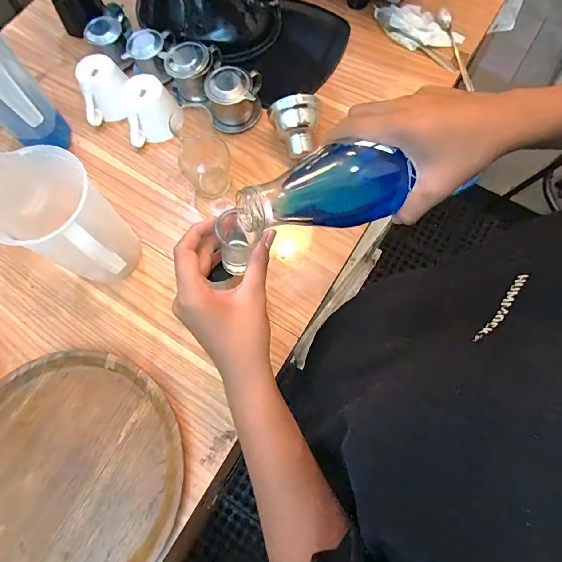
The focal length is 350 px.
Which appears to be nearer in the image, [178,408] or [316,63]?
[178,408]

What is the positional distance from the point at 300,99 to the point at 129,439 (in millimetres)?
514

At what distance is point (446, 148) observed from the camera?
0.303m

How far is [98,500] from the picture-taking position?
42.5cm

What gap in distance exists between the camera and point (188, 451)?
44.2cm

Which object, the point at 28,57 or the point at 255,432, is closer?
the point at 255,432

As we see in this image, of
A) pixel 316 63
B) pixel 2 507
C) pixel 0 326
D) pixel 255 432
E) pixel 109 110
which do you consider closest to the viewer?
pixel 255 432

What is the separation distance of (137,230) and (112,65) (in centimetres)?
27.7

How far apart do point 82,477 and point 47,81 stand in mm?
660

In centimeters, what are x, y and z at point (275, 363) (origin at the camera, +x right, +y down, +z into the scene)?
(-0.8, 11.0, 47.2)

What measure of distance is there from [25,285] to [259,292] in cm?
40.2

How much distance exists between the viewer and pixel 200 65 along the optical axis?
22.51 inches

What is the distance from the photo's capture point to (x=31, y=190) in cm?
54.6

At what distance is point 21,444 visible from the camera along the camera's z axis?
438 mm

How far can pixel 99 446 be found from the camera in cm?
43.9

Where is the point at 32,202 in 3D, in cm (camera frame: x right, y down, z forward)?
(-38.4, -12.1, 54.8)

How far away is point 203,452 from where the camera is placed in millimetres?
442

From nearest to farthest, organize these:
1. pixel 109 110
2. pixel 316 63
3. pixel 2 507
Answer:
pixel 2 507
pixel 109 110
pixel 316 63

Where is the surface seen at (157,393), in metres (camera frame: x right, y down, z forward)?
(-0.158, 0.144, 0.455)

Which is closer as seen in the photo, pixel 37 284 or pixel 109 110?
pixel 37 284

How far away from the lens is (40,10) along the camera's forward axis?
27.90 inches

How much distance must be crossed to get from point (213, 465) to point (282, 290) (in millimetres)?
241

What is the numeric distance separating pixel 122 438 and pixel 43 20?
31.39 inches
